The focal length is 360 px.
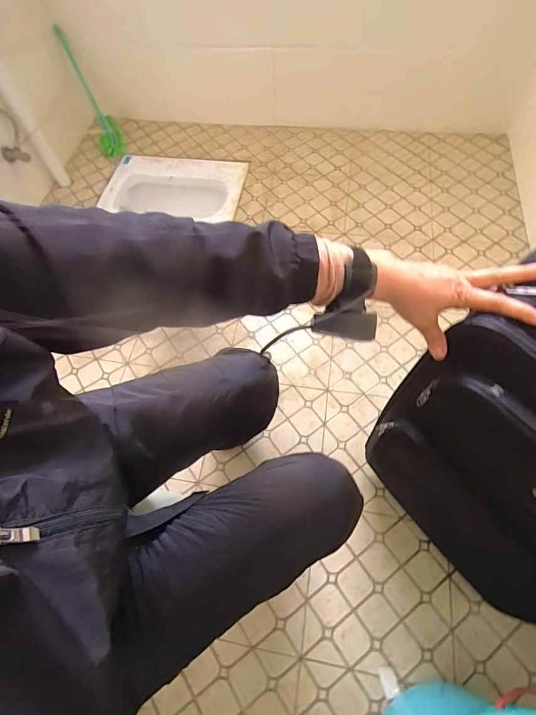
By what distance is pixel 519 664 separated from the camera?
2.384 ft

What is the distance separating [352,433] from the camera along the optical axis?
0.962 m

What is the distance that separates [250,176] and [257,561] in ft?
4.734

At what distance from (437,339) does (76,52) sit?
213.7 centimetres

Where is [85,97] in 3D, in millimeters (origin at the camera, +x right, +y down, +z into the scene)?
(-727, -1032, 1447)

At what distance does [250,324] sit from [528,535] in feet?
2.813

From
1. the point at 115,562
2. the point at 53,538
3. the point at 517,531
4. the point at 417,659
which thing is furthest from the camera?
the point at 417,659

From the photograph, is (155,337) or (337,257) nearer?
(337,257)

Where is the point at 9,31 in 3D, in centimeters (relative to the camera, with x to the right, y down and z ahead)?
(-80.1, -100.9, 112.9)

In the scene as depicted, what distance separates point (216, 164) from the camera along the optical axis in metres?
1.486

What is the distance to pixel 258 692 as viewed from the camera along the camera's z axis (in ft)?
2.393

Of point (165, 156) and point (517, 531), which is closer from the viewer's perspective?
point (517, 531)

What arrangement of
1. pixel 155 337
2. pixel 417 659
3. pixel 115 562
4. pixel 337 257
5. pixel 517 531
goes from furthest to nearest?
pixel 155 337, pixel 417 659, pixel 517 531, pixel 337 257, pixel 115 562

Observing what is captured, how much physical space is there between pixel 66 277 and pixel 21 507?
0.151 m

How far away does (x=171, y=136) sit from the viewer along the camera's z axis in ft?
5.373

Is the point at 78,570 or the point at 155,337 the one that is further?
the point at 155,337

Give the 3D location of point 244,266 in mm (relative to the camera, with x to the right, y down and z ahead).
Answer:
(-21, -81, 324)

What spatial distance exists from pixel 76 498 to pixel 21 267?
0.519 feet

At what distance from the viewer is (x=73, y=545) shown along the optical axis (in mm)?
225

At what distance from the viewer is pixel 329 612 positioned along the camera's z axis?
78.6cm

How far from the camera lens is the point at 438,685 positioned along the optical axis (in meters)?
0.698

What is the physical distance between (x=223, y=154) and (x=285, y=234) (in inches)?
57.02

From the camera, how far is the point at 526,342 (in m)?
0.367
